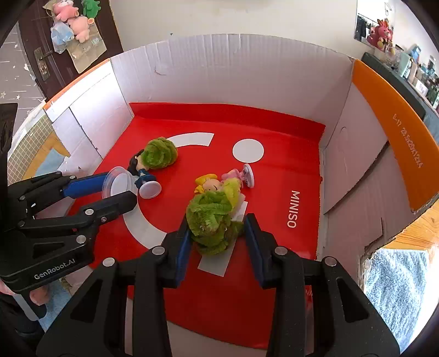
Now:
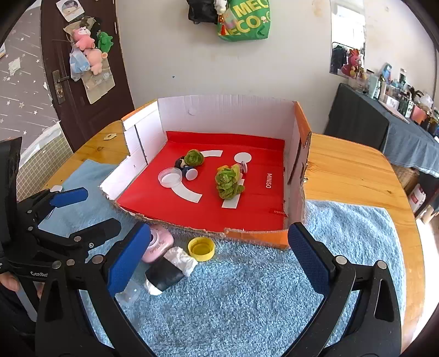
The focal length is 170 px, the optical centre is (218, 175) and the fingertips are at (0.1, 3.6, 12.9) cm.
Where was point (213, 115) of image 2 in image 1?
[195, 73]
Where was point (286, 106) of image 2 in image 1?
[336, 64]
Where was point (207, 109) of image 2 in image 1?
[185, 63]
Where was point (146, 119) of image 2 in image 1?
[91, 92]
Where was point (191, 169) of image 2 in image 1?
[148, 181]
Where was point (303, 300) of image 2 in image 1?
out of view
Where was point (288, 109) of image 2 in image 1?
[341, 70]
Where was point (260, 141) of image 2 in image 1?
[281, 120]
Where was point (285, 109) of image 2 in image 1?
[334, 69]
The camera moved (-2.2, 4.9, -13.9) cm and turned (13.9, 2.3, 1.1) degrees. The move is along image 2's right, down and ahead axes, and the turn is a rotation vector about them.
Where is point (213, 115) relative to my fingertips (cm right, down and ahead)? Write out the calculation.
In image 1: (195, 73)
Lens distortion: large, but it has little effect on this depth
With the camera's turn undone = (195, 73) rotated by (-13.9, -2.3, -1.1) degrees = (189, 123)
Parallax in x = 189 - 213 = -24 px
Pixels from centre = 189 - 218 = -29 px
Depth = (focal length * move right - pixels from centre * move ahead) / parallax = (170 * (-2.2) - (-29) * (-13.9)) / (-24) = (-374 - 403.1) / (-24) = -777.1 / (-24) = 32.4 cm
Right of the camera ~ -1.0 cm
Down from the camera ~ -12.1 cm
Offset = (right, down, depth) - fingertips = (-1.0, -12.1, 32.4) - (0.1, 3.6, 12.9) = (-1.1, -15.7, 19.5) cm
Would the fingertips close on that exact spot? no
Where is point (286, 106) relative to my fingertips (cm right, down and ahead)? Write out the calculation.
In image 1: (336, 64)
Lens distortion: too large to triangulate
Estimated depth ~ 25.7 cm
Right of the camera ~ 11.7 cm
Down from the camera ~ -11.7 cm
Offset = (right, down, depth) - fingertips = (11.7, -11.7, 25.7) - (0.1, 3.6, 12.9) = (11.6, -15.3, 12.8) cm
Would the fingertips close on that exact spot? no
